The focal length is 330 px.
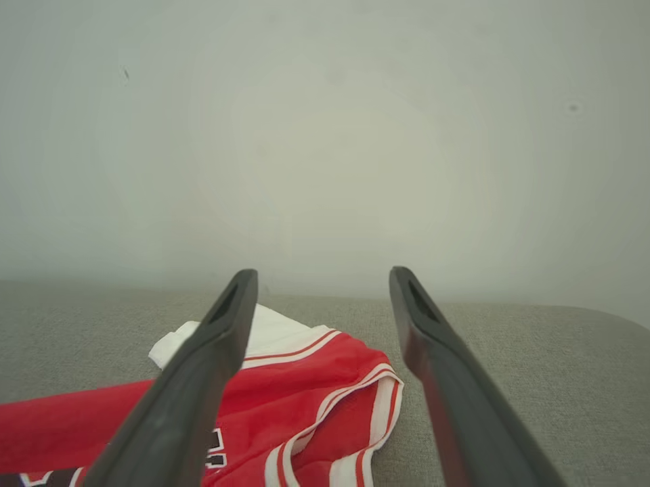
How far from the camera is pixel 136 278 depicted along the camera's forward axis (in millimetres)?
576

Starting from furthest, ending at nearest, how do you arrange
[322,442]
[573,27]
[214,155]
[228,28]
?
[214,155], [228,28], [573,27], [322,442]

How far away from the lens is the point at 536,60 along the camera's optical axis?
14.16 inches

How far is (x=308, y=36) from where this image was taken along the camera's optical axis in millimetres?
394

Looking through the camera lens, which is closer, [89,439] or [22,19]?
[89,439]

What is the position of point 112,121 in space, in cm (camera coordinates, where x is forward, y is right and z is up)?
(47.2, -29.3, 16.8)

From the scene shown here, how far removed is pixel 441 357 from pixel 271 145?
0.418 metres

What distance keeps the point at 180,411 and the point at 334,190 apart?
414mm

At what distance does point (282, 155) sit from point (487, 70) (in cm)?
26.2

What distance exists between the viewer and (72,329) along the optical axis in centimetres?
28.9

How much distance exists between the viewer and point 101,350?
0.266 meters

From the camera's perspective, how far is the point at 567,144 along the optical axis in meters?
0.386

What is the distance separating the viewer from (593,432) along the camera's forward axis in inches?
7.99

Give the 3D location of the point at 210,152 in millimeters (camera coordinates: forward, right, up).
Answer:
(468, -155, 124)

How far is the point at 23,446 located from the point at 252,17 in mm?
447

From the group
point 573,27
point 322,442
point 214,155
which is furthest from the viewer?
point 214,155

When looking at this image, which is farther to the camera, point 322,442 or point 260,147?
point 260,147

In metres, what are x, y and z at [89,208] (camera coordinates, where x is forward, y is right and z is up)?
(0.535, -0.372, 0.055)

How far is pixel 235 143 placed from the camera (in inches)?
18.00

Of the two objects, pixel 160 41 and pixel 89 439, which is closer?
pixel 89 439

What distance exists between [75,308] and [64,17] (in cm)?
37.4

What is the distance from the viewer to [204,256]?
539 mm

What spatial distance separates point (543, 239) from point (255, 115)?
1.364ft
